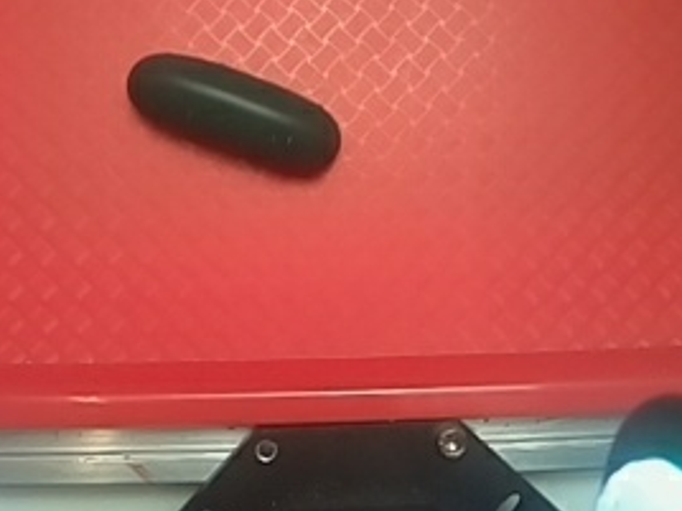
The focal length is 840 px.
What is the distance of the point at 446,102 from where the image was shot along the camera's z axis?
292mm

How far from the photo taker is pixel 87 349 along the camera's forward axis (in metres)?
0.283

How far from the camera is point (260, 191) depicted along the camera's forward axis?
28.7 centimetres

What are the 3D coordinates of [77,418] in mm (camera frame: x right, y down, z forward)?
(-86, 54, 274)

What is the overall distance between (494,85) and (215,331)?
12.9cm

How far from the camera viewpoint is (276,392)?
278mm

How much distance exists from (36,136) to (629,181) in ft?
0.676

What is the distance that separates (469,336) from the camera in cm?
29.3

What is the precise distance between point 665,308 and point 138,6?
210mm

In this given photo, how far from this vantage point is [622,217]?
0.975 ft

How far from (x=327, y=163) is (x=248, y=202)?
31mm

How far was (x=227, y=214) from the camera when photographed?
28.6cm

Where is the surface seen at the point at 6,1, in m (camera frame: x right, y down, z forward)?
(-0.117, -0.089, 0.279)

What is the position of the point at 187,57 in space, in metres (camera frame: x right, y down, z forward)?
(-0.053, -0.068, 0.284)

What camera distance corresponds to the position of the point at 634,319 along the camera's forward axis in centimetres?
29.8

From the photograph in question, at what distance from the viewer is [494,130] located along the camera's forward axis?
293 mm

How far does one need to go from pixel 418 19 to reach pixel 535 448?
15.2cm

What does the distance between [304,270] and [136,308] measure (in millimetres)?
59
